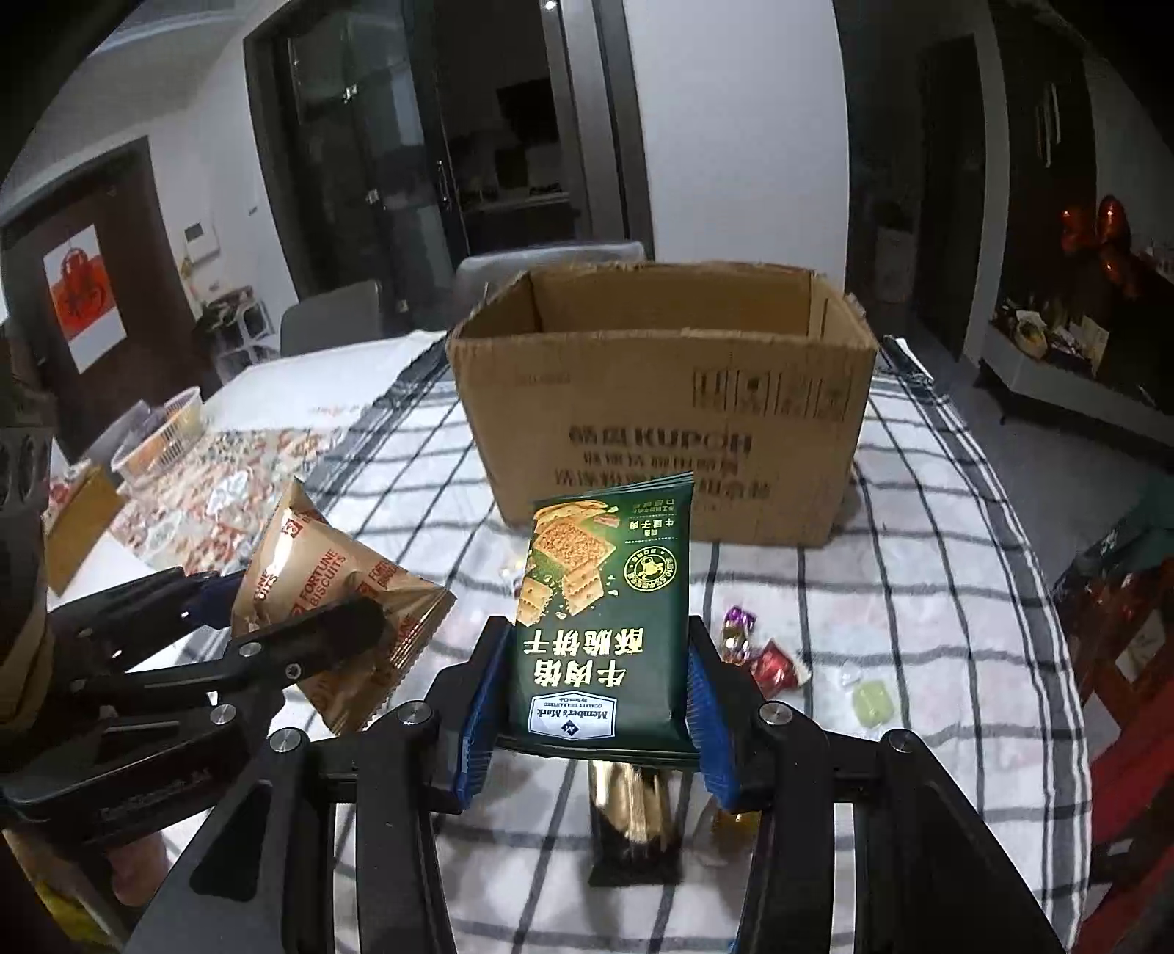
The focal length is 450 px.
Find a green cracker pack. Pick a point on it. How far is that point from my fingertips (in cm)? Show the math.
Where the fingertips would meet: at (597, 630), depth ≈ 12.9 cm
Green cracker pack: at (601, 650), depth ≈ 10.4 cm
Ahead = object depth - fingertip depth = 10.4 - 12.9 = -2.5 cm
Right of the fingertips ≈ 0.1 cm
Down from the fingertips ≈ -0.2 cm
Distance = √(ahead² + right² + down²) = √((-2.5)² + 0.1² + (-0.2)²) = 2.5 cm
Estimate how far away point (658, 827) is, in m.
0.17
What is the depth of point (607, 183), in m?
1.20
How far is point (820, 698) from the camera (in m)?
0.21
